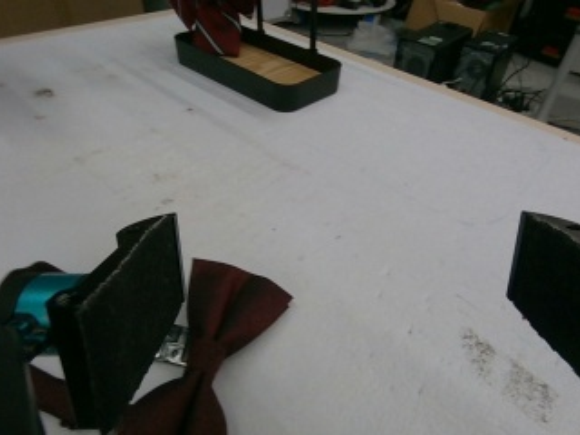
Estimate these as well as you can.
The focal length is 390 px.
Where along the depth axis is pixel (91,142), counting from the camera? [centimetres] 35.0 centimetres, roughly.
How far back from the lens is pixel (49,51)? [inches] About 19.8 inches.
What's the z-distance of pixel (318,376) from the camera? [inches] I'd estimate 7.9 inches.
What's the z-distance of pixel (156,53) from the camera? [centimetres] Roughly 51.3 centimetres.
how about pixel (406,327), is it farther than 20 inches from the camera No
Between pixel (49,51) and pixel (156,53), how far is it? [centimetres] Just about 13.1 centimetres.
